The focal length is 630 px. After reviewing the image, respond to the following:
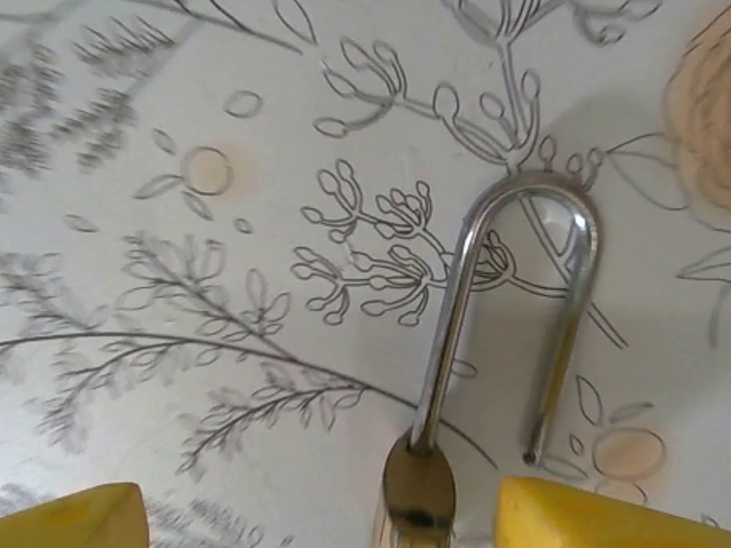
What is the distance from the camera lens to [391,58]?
105mm

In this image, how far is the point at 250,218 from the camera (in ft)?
0.373

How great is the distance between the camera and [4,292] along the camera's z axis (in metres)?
0.121

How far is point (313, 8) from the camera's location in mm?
104

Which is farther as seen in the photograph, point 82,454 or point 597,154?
point 82,454

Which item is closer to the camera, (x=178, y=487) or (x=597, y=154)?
(x=597, y=154)

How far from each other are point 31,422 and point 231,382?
47mm

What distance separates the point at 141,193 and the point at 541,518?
85 mm

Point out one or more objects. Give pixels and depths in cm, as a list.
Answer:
- floral tabletop (37, 128): 11.2 cm
- padlock (409, 537): 10.1 cm

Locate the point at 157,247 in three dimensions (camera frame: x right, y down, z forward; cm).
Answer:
(-4.0, -0.5, 11.6)

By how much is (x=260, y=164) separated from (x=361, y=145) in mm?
18

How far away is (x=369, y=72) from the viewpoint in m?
0.106

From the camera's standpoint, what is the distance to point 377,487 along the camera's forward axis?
0.127 m

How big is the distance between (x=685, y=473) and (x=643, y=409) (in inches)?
0.61

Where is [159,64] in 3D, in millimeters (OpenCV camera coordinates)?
(-36, -37, 108)

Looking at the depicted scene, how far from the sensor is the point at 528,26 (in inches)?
4.03

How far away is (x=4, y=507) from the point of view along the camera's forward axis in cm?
13.5
